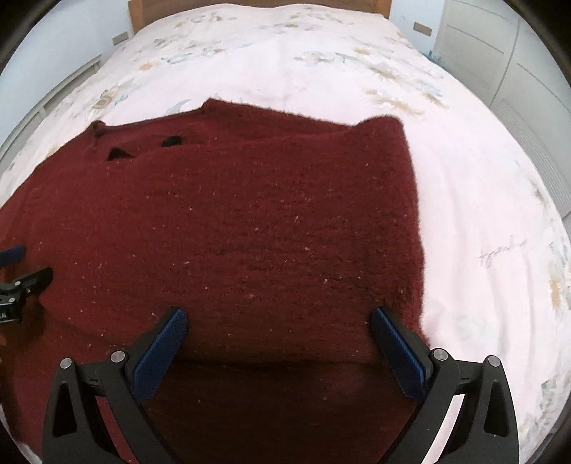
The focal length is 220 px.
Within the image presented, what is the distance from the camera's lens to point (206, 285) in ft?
0.356

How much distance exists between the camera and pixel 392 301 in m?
0.101

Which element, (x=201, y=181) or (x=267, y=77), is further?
(x=267, y=77)

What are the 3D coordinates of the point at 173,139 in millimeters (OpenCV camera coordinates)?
(-96, -93, 162)

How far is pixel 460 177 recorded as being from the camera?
0.158 metres

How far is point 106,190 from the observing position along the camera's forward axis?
14.1cm

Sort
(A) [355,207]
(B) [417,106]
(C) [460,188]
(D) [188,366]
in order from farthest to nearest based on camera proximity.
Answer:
(B) [417,106]
(C) [460,188]
(A) [355,207]
(D) [188,366]

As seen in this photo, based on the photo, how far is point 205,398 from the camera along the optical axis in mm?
85

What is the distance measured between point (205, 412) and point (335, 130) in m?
0.209

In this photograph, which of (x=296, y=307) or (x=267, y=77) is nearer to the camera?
(x=296, y=307)

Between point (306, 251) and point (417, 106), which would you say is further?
point (417, 106)

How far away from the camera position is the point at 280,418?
0.081m

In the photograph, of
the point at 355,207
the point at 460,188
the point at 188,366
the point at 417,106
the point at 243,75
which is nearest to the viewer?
the point at 188,366

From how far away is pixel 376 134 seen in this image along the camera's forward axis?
0.423 feet

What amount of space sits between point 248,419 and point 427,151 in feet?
0.838

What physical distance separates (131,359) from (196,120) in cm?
19.7

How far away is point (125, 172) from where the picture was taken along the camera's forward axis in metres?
0.149

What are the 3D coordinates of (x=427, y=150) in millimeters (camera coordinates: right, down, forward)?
(146, -94, 171)

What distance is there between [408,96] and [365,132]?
216 mm

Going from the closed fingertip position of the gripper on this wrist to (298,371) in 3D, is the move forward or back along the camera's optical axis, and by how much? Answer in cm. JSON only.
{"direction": "back", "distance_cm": 3.5}

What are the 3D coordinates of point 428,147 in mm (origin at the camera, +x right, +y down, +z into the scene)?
(151, -100, 174)

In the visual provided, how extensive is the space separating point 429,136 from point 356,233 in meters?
0.183

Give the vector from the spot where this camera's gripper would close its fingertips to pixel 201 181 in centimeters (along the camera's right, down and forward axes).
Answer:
(-5.5, -7.9, 0.9)

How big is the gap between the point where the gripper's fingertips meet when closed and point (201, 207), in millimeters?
78

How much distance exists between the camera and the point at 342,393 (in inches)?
3.42

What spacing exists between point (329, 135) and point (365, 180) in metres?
0.050

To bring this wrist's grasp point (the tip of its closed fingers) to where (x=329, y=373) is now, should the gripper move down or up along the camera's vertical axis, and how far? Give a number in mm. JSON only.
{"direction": "down", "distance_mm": 26}
